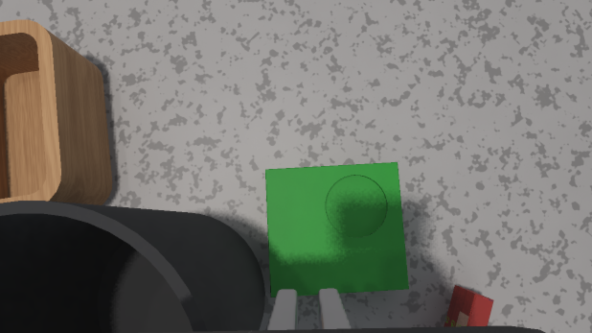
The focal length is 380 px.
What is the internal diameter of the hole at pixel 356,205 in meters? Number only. 0.037
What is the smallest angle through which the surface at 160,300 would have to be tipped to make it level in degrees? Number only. 0
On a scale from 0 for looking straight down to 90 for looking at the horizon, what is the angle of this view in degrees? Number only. 8
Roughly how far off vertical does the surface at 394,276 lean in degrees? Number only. 90
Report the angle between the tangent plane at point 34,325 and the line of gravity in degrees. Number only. 1
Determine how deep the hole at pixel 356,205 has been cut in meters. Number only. 0.003
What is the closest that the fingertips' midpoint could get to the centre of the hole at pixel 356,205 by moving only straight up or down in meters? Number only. 0.048
